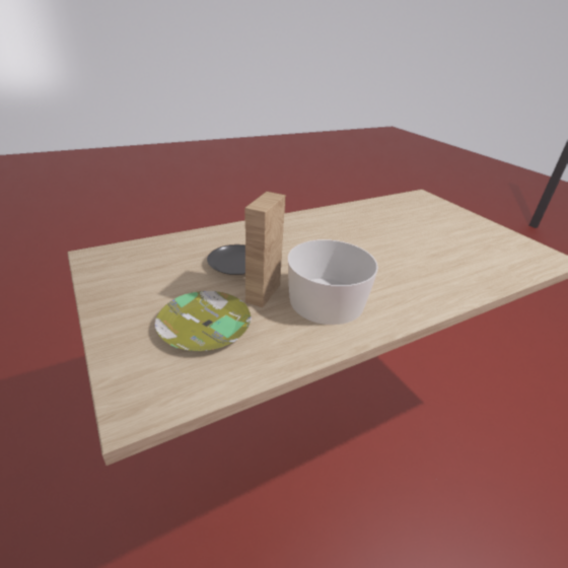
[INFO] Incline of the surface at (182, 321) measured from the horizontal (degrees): 1°
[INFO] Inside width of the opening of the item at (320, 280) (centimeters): 18.1cm
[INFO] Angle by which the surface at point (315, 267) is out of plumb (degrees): 7°
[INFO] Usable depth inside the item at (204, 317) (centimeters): 1.6cm
